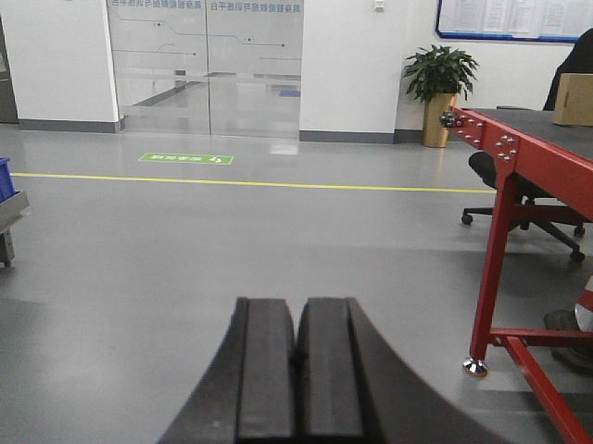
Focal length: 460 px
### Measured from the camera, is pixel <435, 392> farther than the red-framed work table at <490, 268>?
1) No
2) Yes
1) No

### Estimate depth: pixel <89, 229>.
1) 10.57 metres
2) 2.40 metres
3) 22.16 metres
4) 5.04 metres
2) 2.40 metres

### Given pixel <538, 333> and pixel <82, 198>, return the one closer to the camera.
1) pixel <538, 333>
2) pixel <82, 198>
1) pixel <538, 333>

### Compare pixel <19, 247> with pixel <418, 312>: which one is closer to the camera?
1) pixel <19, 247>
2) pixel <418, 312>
2) pixel <418, 312>

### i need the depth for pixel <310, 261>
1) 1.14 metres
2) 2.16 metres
2) 2.16 metres

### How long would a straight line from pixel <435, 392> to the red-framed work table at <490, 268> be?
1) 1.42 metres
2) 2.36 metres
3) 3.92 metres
1) 1.42 metres

